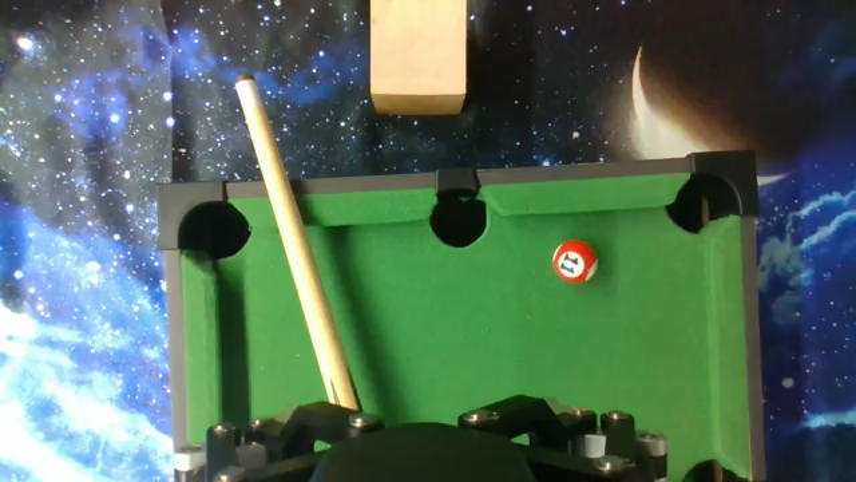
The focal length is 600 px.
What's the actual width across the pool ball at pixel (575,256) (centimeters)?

2.4 cm

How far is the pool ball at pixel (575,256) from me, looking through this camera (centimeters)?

34.2 cm

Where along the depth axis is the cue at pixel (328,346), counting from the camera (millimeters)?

333 mm

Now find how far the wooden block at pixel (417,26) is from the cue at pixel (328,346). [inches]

7.6 in

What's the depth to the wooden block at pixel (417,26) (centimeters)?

35.7 cm

